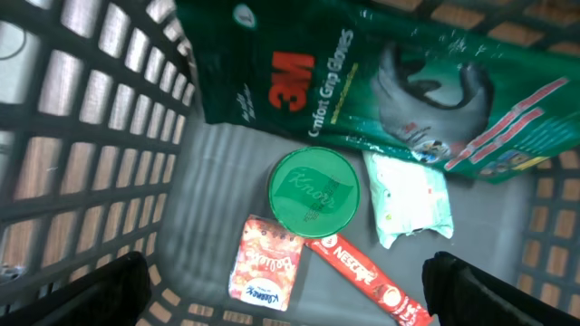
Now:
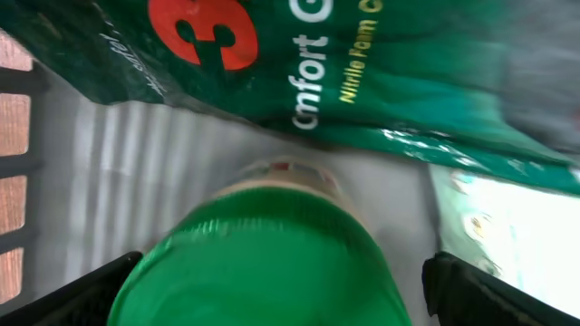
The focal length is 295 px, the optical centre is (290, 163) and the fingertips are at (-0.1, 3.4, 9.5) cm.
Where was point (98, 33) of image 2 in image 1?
[236, 92]
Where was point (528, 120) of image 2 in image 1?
[391, 130]
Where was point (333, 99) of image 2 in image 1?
[327, 122]
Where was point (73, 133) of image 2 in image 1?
[193, 138]
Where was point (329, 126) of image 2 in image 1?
[323, 135]
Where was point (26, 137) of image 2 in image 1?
[180, 136]
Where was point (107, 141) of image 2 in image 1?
[209, 143]
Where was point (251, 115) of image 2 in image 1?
[292, 129]
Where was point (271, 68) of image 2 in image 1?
[306, 110]
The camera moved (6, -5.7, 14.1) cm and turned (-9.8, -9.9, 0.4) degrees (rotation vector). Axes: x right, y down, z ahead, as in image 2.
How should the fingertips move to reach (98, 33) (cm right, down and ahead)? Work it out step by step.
In image 1: (236, 92)
Lens distortion: small
Without the rotation = (236, 92) rotated by (9.8, 9.9, -0.4) degrees = (285, 38)
Shift in x = 285 − 98 = 187 px
Pixels from centre = 285 − 290 = -5 px
Depth = (focal length × move right − pixels from centre × move ahead) / shift = (295 × 6 − (-5) × 14.1) / 187 = (1770 − (-70.5)) / 187 = 1840.5 / 187 = 9.8 cm
Right of the camera = (x − centre x) × depth / focal length = (98 − 290) × 9.8 / 295 = -6.4 cm
Down from the camera = (y − centre y) × depth / focal length = (33 − 163) × 9.8 / 295 = -4.3 cm
Offset = (right, down, depth) − fingertips = (-6.4, -4.3, 9.8) − (-0.1, 3.4, 9.5) = (-6.3, -7.7, 0.3) cm
Would the fingertips close on that exact spot? no
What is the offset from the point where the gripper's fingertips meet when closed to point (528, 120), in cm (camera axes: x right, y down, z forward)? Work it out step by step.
In image 1: (391, 130)
Lens distortion: small
Without the rotation = (391, 130) rotated by (9.8, 9.9, -0.4) degrees = (457, 71)
Shift in x = 457 − 528 = -71 px
Pixels from centre = 457 − 290 = 167 px
Depth = (focal length × move right − pixels from centre × move ahead) / shift = (295 × 6 − 167 × 14.1) / (-71) = (1770 − 2354.7) / (-71) = -584.7 / (-71) = 8.2 cm
Right of the camera = (x − centre x) × depth / focal length = (528 − 290) × 8.2 / 295 = 6.6 cm
Down from the camera = (y − centre y) × depth / focal length = (120 − 163) × 8.2 / 295 = -1.2 cm
Offset = (right, down, depth) − fingertips = (6.6, -1.2, 8.2) − (-0.1, 3.4, 9.5) = (6.7, -4.6, -1.3) cm
Would the fingertips close on that exact spot? no
